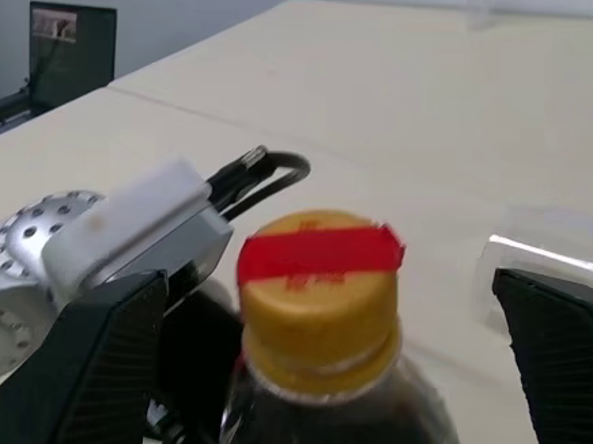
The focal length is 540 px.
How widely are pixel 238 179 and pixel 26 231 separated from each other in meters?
0.108

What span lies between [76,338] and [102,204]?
0.246 feet

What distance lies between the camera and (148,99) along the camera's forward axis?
26.68 inches

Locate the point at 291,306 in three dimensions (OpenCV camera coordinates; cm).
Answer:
(-0.1, 1.4, 8.9)

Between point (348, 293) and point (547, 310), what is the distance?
31mm

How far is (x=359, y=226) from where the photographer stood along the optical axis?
0.102m

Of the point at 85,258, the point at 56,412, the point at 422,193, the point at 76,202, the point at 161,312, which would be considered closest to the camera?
the point at 56,412

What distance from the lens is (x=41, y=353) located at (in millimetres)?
66

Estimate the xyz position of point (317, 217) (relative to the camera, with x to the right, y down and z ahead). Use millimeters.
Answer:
(4, -1, 106)

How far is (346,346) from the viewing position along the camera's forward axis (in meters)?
0.091

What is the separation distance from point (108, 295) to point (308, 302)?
0.032 metres

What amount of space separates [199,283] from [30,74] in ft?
3.437

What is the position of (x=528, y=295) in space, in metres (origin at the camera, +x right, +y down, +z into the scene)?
(0.039, 0.012, 0.091)

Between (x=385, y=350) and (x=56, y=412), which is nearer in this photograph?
(x=56, y=412)

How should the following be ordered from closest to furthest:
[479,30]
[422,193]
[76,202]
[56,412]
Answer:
1. [56,412]
2. [76,202]
3. [422,193]
4. [479,30]

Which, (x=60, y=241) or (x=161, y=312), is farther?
(x=60, y=241)

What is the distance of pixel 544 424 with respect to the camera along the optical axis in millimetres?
86

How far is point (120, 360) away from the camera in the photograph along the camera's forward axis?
7.4cm

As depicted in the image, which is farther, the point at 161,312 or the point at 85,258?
the point at 85,258

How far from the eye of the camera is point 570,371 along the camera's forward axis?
78mm

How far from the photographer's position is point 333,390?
0.097 meters

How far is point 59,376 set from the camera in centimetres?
6.2
